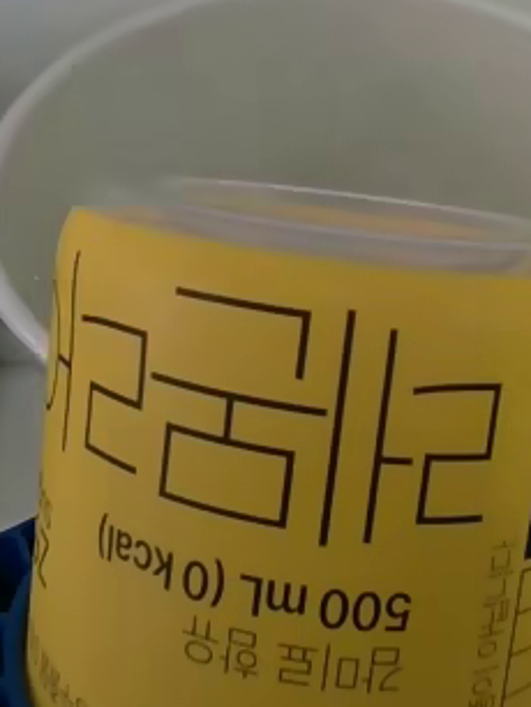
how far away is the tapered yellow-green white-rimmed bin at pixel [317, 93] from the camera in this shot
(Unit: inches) 13.6 in
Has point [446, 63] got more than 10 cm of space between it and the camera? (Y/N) Y
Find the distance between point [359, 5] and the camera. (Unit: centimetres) 31.8 cm
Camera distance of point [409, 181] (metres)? 0.369 m
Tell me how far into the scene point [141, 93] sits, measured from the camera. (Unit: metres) 0.321 m
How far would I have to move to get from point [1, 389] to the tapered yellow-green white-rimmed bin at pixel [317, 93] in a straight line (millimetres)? 260 mm
